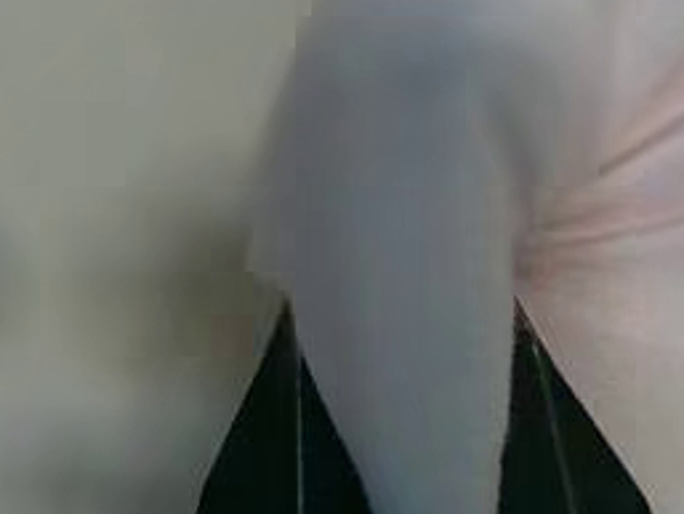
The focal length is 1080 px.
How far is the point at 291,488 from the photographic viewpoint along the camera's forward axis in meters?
0.07

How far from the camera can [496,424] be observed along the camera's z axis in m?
0.08

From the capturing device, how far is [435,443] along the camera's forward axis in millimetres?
75

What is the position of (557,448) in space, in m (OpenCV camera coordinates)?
(0.014, 0.013, 0.076)

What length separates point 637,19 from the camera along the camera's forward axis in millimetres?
113

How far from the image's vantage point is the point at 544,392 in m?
0.08

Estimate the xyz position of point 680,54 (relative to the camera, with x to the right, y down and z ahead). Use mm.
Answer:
(36, -22, 114)

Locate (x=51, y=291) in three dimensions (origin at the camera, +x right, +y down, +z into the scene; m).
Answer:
(-0.069, 0.008, 0.258)

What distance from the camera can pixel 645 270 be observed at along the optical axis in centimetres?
11.5

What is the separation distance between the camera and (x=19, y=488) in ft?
0.78

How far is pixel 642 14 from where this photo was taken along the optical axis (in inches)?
4.48

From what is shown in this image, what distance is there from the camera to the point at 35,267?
260 mm
